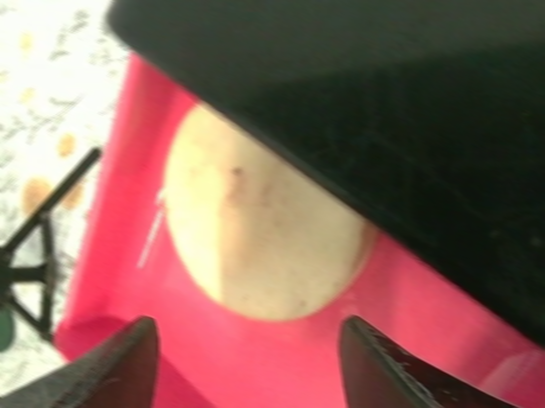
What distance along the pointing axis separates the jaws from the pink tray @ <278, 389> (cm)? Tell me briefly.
The along-axis distance from the fingertips to the pink tray @ <278, 389> works out to 1.5 cm.

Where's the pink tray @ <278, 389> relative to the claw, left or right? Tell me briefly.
Compared with the jaws, the pink tray @ <278, 389> is off to the right.

